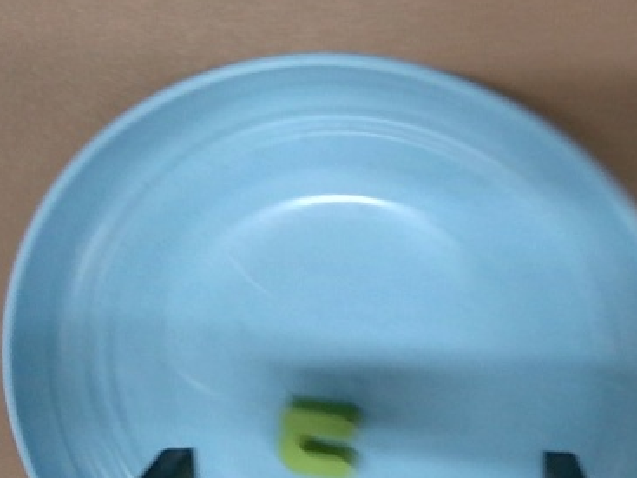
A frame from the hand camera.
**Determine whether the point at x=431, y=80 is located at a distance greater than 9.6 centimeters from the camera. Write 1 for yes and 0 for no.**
1

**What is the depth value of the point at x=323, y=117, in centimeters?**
18.7 centimeters

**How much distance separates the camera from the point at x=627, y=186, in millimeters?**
180 millimeters

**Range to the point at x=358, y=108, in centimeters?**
18.2 centimeters

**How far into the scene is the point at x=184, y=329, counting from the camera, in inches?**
8.6 inches

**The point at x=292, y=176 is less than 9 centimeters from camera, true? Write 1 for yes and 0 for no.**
0

